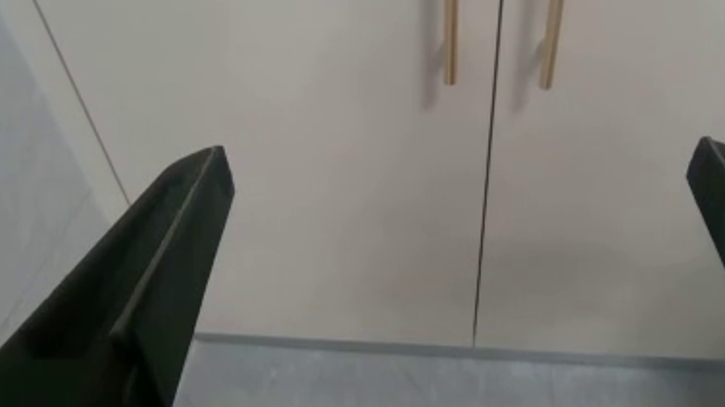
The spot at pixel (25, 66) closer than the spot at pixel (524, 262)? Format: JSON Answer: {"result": true}
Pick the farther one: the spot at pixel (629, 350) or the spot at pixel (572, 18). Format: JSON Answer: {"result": "spot at pixel (629, 350)"}
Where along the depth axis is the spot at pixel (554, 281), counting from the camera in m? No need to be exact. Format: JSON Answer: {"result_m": 0.73}
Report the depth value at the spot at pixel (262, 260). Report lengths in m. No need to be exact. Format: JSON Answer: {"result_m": 0.76}
